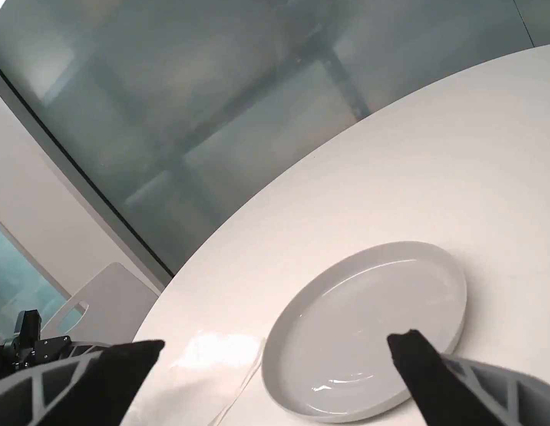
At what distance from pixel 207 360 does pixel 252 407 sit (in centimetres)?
12.6

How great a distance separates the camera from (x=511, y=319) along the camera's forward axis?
0.228 m

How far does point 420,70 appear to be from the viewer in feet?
3.033

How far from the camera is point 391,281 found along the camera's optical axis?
33.3 centimetres

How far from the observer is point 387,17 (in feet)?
2.910

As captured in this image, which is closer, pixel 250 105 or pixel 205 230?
pixel 250 105

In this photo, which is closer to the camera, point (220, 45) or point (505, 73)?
point (505, 73)

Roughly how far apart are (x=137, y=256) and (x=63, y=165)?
1.344ft

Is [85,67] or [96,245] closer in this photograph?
[85,67]

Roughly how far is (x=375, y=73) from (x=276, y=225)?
0.542 m

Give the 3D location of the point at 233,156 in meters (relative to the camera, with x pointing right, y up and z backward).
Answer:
(-0.128, 0.181, -1.172)

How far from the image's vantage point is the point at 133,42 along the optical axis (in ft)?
3.485

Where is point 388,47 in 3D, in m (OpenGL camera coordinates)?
(0.281, 0.412, -0.920)

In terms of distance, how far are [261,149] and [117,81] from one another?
488mm

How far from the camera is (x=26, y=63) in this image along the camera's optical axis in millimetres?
1152

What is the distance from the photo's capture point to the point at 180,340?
508 millimetres

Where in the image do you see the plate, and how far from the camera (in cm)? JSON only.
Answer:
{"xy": [365, 327], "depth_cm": 30.5}

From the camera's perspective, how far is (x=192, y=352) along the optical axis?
1.490ft
